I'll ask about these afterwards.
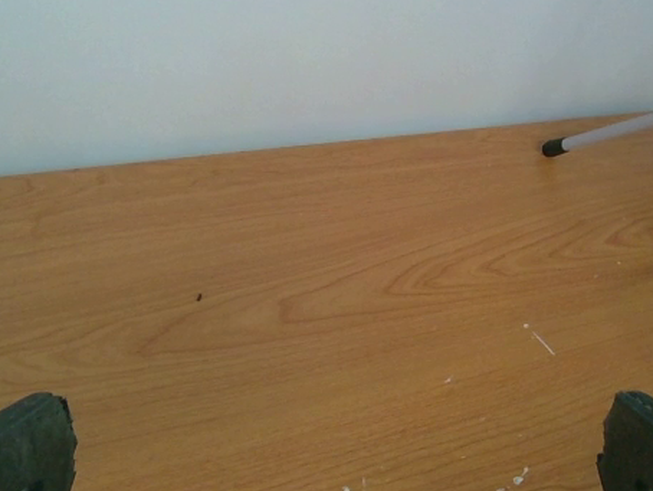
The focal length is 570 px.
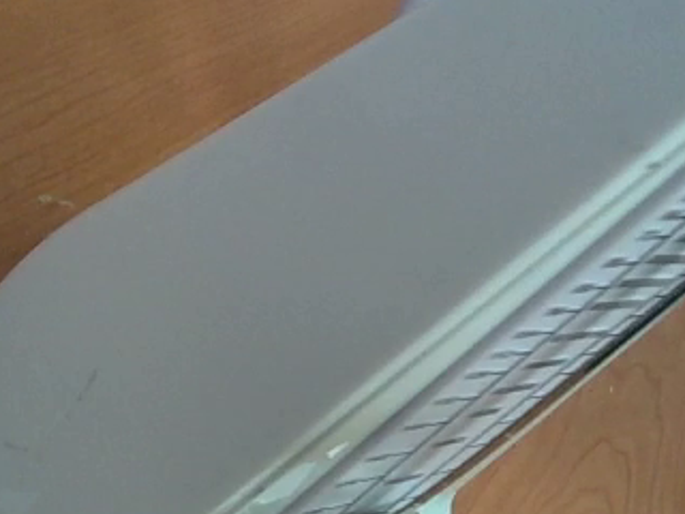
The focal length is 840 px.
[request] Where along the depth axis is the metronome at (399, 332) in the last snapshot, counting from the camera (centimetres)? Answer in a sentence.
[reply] The metronome at (399, 332) in the last snapshot sits about 10.7 centimetres away.
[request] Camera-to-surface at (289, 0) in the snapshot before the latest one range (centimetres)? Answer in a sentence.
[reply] It's roughly 46.9 centimetres from the lens.
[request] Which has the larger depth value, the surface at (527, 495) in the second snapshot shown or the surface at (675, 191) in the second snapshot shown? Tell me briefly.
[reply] the surface at (527, 495) in the second snapshot shown
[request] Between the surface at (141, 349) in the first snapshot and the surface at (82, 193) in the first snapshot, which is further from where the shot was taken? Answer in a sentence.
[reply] My answer is the surface at (82, 193) in the first snapshot.
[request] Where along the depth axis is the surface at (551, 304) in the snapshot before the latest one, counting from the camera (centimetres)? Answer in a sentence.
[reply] It's 48.2 centimetres away.
